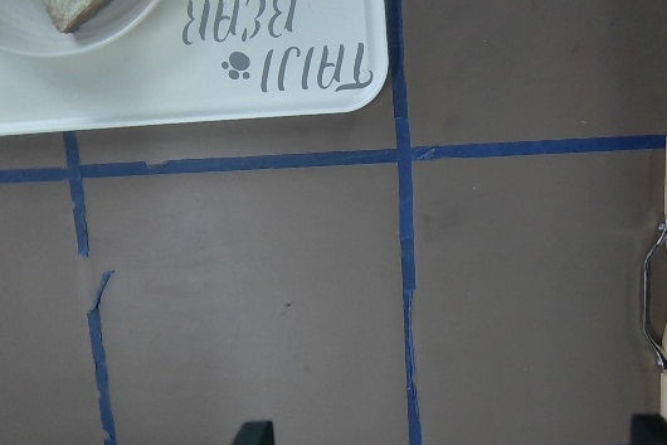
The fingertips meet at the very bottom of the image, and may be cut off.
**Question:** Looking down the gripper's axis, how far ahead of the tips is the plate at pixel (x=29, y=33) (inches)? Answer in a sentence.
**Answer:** Depth-wise, along the approach, the plate at pixel (x=29, y=33) lies in front of the fingers by 10.8 in.

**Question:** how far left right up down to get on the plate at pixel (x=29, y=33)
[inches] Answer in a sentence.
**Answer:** To point right at the plate at pixel (x=29, y=33), I need to shift 11.2 in left and 6.6 in up.

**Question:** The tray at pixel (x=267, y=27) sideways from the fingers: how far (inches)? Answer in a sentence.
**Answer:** The arm's lateral step to align the jaws with the tray at pixel (x=267, y=27) is 4.4 in left.

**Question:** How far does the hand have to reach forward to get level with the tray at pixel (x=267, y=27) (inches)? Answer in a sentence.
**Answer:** Along the gripper's pointing direction, the tray at pixel (x=267, y=27) lies ahead of the fingertips by 10.6 in.

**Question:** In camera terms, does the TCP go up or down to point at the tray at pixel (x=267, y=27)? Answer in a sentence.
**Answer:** For the fingers to point right at the tray at pixel (x=267, y=27), the wrist-cam view says move up.

